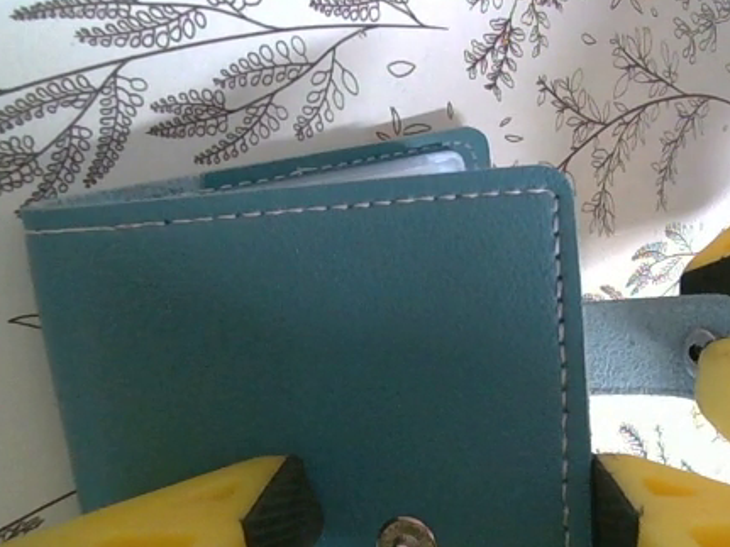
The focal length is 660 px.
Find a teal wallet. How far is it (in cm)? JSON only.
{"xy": [359, 310], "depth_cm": 8.3}
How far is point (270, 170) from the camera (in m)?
0.109
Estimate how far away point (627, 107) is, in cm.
17.8
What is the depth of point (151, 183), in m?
0.098
